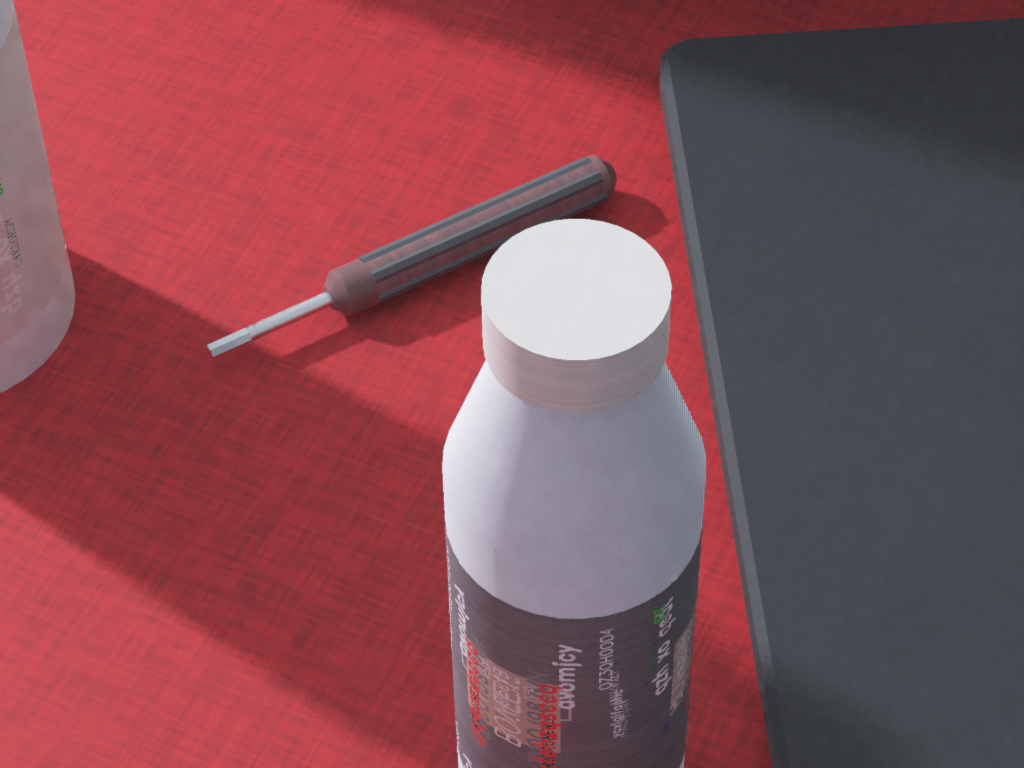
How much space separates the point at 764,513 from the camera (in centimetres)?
53.6

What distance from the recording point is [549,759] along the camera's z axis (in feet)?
1.525

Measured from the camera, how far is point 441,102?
63.5 centimetres

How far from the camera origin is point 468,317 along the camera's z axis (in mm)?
589

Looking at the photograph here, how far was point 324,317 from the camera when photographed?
0.589 metres

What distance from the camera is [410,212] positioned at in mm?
611

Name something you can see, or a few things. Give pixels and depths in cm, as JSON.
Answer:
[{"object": "bottle", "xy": [573, 512], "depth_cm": 41.2}]

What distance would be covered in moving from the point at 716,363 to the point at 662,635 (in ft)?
0.431

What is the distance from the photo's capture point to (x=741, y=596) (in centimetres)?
53.7

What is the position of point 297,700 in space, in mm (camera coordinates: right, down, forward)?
(-44, 65, 522)

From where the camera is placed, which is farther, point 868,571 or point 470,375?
point 470,375

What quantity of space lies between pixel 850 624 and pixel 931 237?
112mm

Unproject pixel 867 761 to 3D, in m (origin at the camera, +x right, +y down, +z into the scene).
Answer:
(0.070, 0.074, 0.497)

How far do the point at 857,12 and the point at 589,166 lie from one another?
98 millimetres

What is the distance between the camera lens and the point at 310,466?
56.1 centimetres

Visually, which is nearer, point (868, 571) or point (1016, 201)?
point (868, 571)

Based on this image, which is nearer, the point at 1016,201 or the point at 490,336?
the point at 490,336

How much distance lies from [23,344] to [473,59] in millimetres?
145
